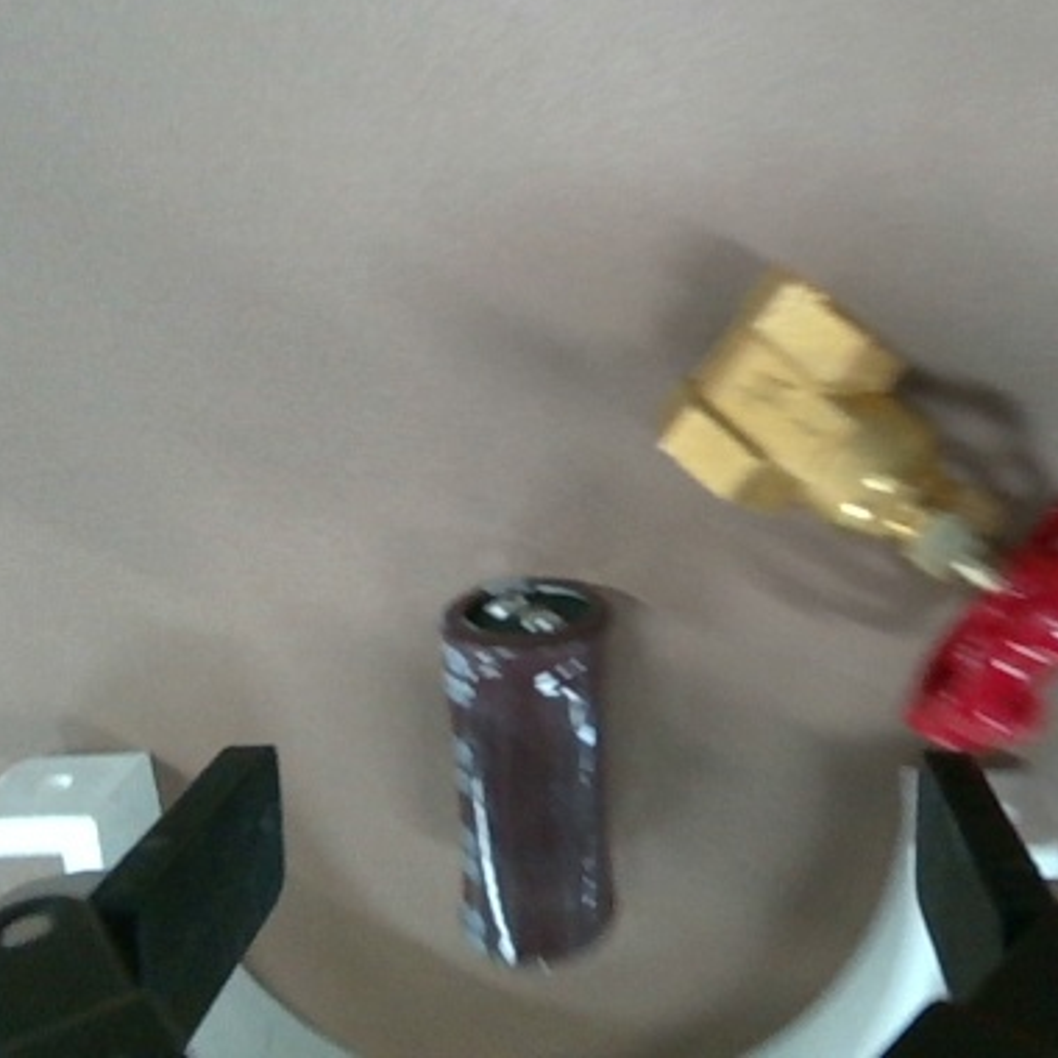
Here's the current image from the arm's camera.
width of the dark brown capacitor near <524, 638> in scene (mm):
25
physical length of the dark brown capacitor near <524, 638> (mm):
67
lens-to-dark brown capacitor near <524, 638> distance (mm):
181
